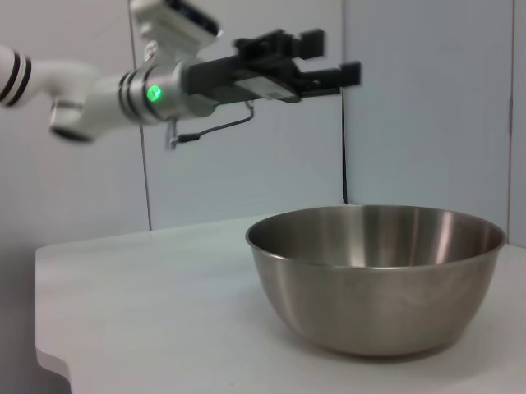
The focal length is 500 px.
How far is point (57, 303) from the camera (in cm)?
54.1
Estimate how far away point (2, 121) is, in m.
0.740
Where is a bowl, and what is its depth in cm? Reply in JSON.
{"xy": [382, 281], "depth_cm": 35.4}
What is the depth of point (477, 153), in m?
0.721
